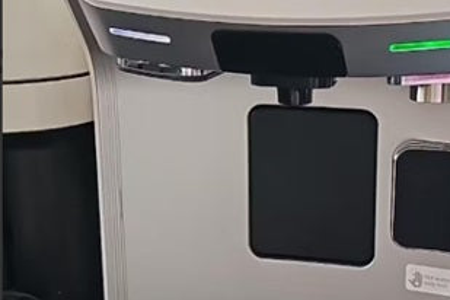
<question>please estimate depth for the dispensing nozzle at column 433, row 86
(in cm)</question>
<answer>77.0</answer>
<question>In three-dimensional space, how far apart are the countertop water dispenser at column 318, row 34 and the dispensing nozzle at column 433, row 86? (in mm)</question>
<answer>88</answer>
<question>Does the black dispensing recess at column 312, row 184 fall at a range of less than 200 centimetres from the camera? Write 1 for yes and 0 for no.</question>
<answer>1</answer>
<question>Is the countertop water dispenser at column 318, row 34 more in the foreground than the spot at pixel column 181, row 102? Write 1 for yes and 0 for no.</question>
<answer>1</answer>
